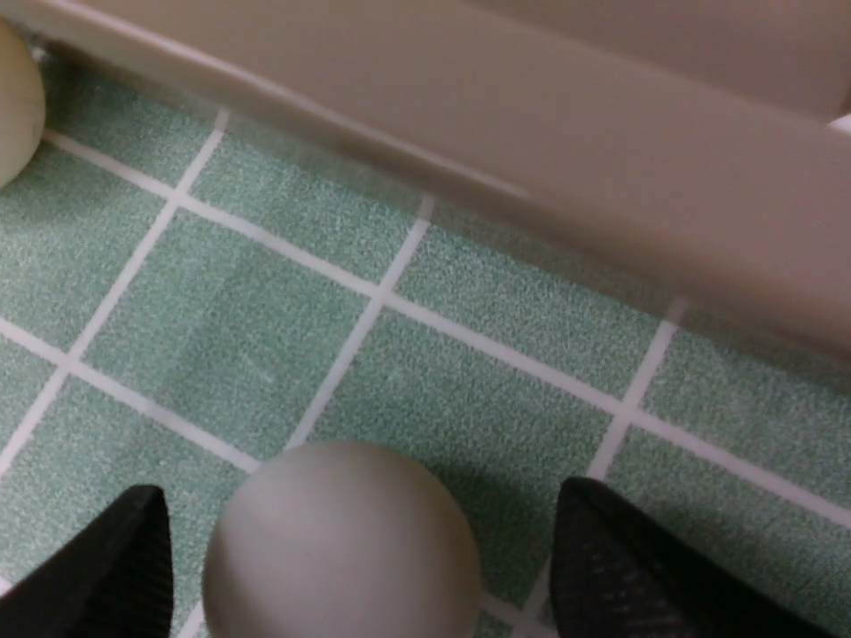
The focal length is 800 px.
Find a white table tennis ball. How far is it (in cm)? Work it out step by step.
Position in the image: (344, 561)
Edge pixels: (211, 539), (473, 539)
Span in pixels = 473 - 211 = 262 px
True span ≈ 3.7 cm
Distance = focal length * true span / span in pixels = 800 * 3.7 / 262 = 11.3 cm
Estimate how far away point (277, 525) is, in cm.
10.7
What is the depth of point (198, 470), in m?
0.147
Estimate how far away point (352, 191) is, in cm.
16.0
